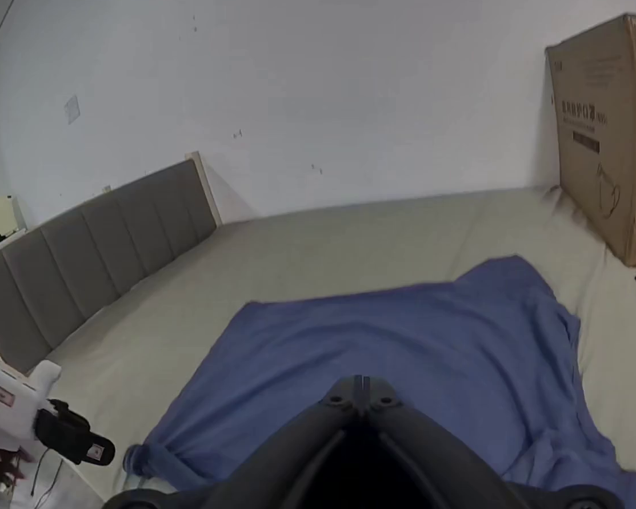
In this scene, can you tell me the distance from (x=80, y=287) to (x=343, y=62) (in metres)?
1.200

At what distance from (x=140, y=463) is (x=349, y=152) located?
44.95 inches

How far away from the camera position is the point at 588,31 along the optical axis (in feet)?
1.391

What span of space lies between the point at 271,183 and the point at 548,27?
1253mm

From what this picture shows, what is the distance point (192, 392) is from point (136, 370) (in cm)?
19.4

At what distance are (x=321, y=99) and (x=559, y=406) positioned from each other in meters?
1.183

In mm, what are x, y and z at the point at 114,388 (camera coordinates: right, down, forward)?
(-432, 277, 565)

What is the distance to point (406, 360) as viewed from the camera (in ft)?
1.463

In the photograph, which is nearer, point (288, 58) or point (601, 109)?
point (601, 109)

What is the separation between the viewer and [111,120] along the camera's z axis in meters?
1.587

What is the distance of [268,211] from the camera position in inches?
57.70

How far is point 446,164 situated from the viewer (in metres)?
1.075

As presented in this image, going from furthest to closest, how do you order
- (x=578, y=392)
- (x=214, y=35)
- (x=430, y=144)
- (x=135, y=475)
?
(x=214, y=35) > (x=430, y=144) > (x=135, y=475) > (x=578, y=392)

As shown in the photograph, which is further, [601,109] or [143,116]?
[143,116]

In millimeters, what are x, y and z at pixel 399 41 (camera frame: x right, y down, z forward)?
(262, -734, 937)

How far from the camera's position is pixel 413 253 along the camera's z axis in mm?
759

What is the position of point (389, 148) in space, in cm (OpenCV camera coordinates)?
(25.7, -39.0, 113.1)

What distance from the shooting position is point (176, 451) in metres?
0.396

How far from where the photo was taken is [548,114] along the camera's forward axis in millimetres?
848

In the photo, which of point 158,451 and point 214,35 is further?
point 214,35

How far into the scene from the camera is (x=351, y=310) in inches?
23.09

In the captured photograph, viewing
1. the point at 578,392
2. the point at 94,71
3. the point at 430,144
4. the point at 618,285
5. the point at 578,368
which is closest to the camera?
the point at 578,392

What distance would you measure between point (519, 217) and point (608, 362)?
56.4 cm
